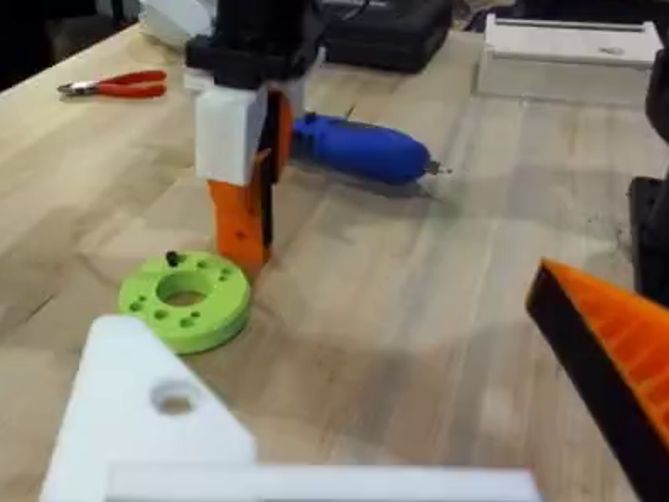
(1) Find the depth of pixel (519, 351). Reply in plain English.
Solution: It's roughly 40.9 cm from the lens.
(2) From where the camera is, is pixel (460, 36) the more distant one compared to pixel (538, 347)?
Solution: yes
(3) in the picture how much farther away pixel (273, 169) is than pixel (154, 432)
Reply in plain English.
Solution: Around 31.0 cm, I think.
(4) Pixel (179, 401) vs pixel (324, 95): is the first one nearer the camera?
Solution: yes
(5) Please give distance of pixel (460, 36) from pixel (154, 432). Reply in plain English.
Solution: About 90.0 cm apart.
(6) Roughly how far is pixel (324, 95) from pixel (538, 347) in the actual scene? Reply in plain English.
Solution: 43.1 cm or so.
